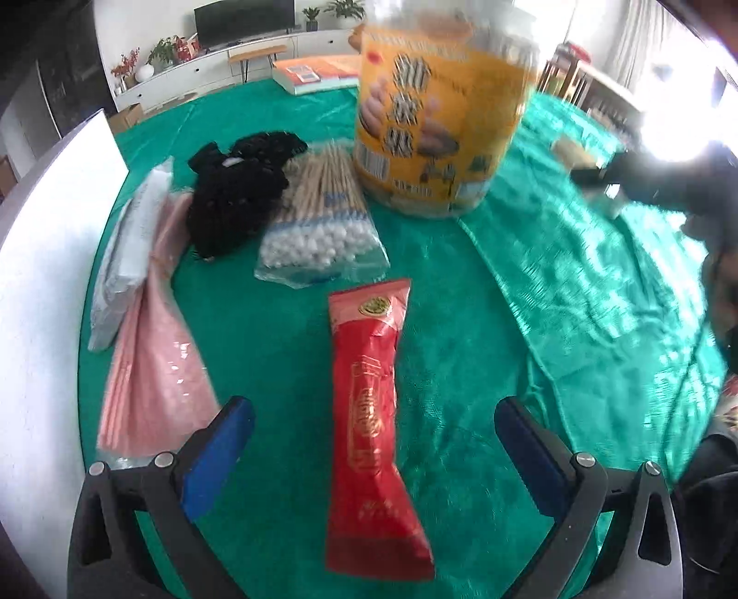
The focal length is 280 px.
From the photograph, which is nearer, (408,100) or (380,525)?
(380,525)

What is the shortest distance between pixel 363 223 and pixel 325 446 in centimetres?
12.3

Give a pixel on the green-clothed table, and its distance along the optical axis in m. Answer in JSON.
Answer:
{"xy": [508, 323], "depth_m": 0.161}

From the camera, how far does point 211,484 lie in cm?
6.8

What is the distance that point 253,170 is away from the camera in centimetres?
15.0

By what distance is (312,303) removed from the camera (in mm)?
159

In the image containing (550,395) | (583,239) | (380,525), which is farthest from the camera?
(583,239)

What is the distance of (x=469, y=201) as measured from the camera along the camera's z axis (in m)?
0.185

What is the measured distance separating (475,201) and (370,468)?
18.7cm

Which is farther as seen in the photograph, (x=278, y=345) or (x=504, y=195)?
(x=504, y=195)

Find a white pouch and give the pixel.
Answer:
(129, 240)

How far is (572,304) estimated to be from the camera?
0.564 ft

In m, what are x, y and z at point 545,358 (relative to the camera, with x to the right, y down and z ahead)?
(0.106, 0.026, 0.152)

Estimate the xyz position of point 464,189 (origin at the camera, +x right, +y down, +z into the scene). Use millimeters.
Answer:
(61, -84, 170)

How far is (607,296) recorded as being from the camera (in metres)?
0.180

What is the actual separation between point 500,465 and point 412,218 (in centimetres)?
16.8

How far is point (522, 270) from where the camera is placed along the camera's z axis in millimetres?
181

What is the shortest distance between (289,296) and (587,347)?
20.1 cm

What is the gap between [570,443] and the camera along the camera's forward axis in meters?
0.128
